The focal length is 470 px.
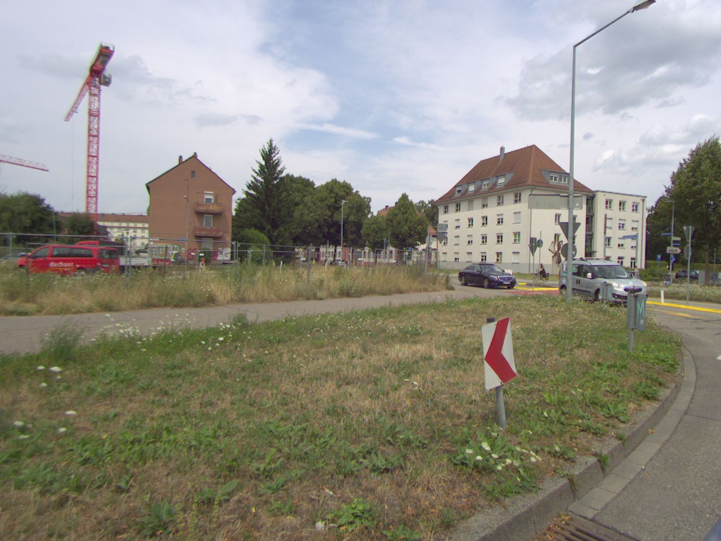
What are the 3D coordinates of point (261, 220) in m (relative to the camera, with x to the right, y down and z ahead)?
(-14.47, -7.08, 69.19)

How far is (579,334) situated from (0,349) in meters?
9.86

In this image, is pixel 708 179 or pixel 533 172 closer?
pixel 708 179

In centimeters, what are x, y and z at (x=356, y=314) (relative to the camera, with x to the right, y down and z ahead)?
(-8, 107, 1189)

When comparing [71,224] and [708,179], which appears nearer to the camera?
[708,179]

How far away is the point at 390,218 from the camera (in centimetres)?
6903

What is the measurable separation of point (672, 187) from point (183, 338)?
4417 cm

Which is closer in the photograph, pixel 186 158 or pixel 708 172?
pixel 708 172

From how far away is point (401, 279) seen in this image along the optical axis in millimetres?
21798

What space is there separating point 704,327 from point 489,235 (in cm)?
6019

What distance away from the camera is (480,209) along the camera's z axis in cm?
7250

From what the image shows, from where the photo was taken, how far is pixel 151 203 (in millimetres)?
55739

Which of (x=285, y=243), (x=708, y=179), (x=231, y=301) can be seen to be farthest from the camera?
(x=285, y=243)

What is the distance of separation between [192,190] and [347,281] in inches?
1755

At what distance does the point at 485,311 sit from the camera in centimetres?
1320

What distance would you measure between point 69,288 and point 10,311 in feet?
5.20

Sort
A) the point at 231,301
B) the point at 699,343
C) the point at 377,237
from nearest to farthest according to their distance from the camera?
the point at 699,343, the point at 231,301, the point at 377,237

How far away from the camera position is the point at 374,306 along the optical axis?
15.3 m

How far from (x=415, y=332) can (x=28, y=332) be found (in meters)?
7.33

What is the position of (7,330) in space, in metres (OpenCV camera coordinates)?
(-6.70, 1.09, 9.22)

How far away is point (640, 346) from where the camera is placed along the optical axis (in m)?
7.28

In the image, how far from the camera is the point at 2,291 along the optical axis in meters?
12.0

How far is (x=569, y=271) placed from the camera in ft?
57.8
